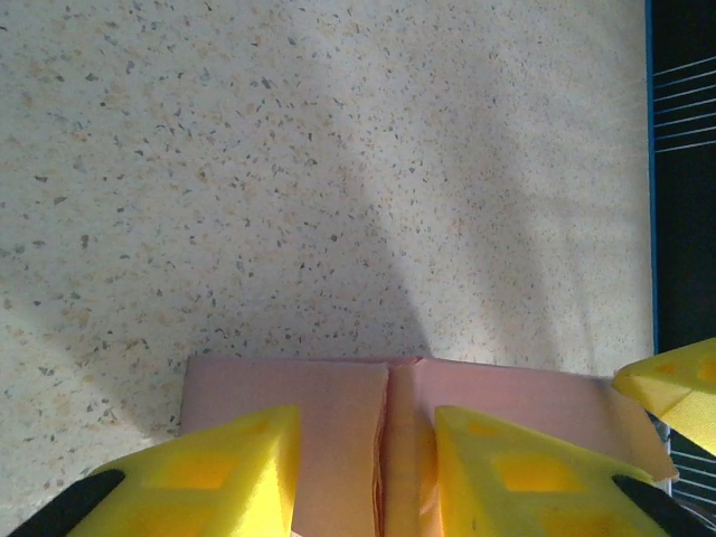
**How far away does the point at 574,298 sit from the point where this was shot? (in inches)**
15.8 inches, roughly.

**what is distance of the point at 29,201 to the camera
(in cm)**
That's 13.0 centimetres.

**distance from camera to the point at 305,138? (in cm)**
Around 20.0 centimetres.

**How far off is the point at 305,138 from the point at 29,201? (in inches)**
Estimated: 4.3 inches.

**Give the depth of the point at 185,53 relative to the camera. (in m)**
Estimated at 0.163 metres.

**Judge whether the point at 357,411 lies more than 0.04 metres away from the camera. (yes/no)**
yes

